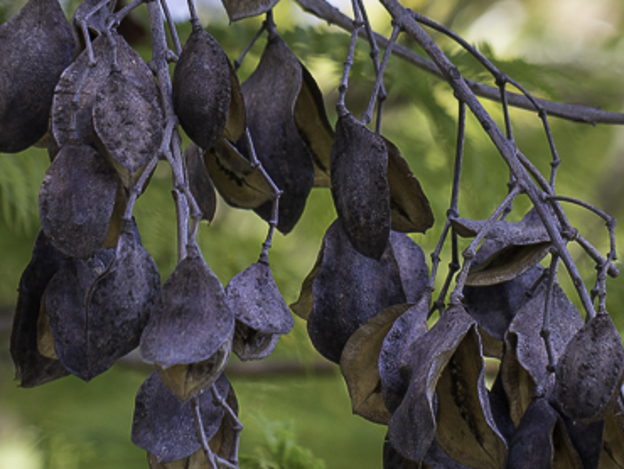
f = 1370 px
**Tell me if the dried pod pair near 21,75 is nearer to the camera than 80 cm.
(A) Yes (B) No**
(A) Yes

**What's the range from the camera to the dried seed pod near 279,130?
(A) 84.2 cm (B) 42.1 cm (C) 59.5 cm (D) 29.7 cm**
(B) 42.1 cm

**How far is the dried pod pair near 21,75 away from the spot at pixel 120,118?
(A) 4.4 cm (B) 7.0 cm**
(A) 4.4 cm

**Tell me the distance from the viewpoint to the spot at pixel 388,275.
(A) 19.3 cm (B) 40.3 cm (C) 58.2 cm (D) 27.9 cm**
(B) 40.3 cm

**Measure the dried seed pod near 279,130 to the spot at pixel 513,461, straight line.
(A) 51.6 cm (B) 25.1 cm (C) 5.9 cm (D) 12.2 cm**
(D) 12.2 cm

